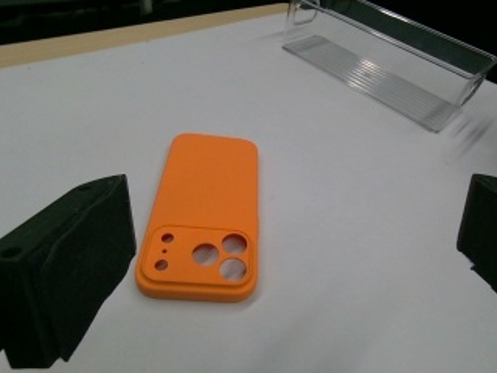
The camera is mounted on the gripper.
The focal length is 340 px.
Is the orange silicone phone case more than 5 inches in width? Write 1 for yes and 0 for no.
0
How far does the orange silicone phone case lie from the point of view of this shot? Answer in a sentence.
It's 8.7 inches away.
